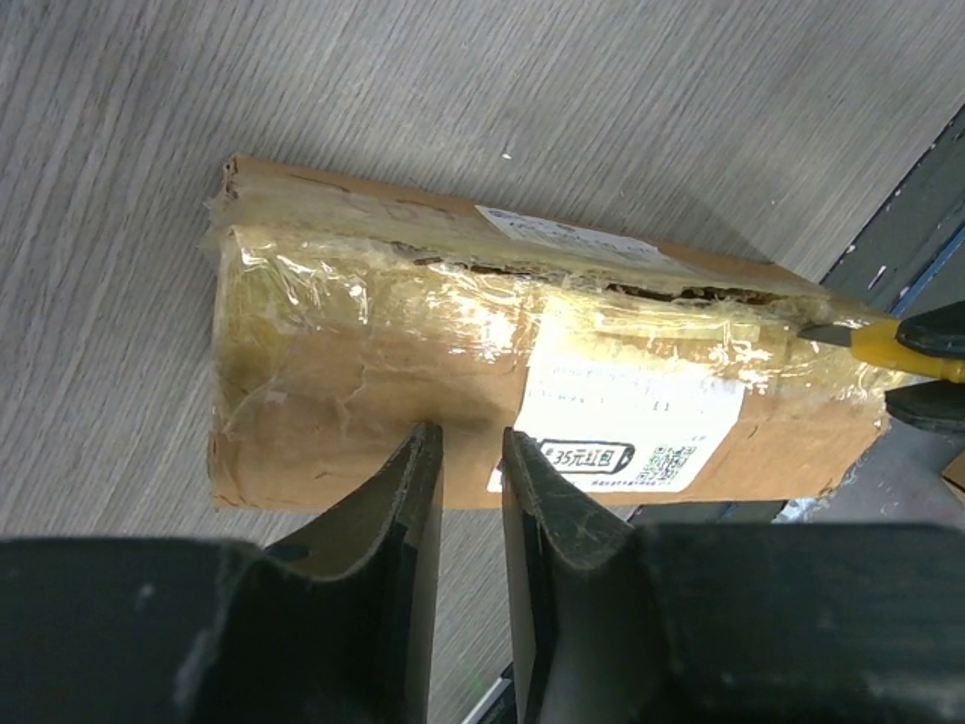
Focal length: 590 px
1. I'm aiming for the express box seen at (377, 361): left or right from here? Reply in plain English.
It's left for the express box seen at (377, 361).
